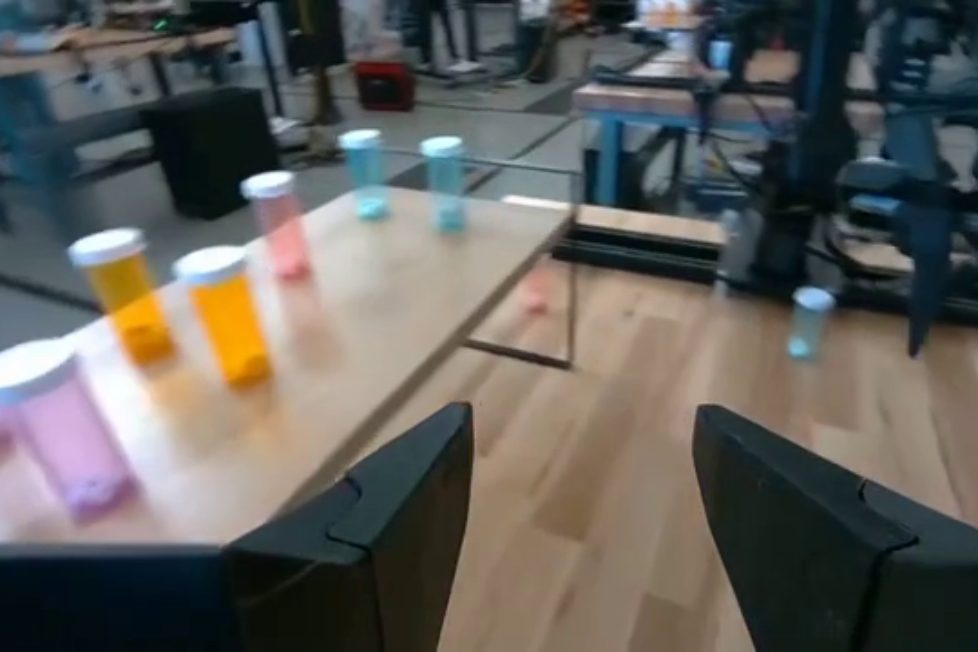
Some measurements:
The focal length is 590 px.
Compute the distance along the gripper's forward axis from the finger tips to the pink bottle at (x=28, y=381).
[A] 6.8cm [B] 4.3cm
A

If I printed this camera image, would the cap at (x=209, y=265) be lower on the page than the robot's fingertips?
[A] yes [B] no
B

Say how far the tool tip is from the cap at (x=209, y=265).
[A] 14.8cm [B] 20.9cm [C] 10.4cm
B

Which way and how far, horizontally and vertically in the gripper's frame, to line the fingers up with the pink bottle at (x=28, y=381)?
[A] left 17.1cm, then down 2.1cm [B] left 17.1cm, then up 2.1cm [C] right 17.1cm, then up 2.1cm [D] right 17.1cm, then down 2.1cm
A

